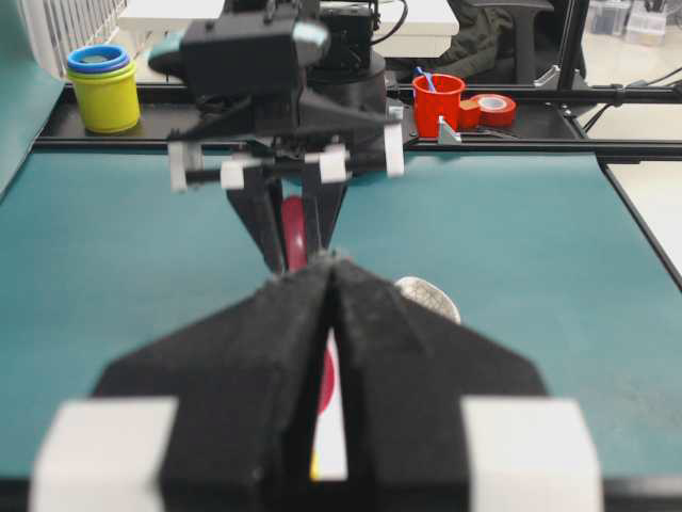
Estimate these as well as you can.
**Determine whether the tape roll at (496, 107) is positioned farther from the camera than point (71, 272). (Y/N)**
Y.

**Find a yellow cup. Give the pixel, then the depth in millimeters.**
(103, 88), 823 millimeters

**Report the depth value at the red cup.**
840 millimeters.

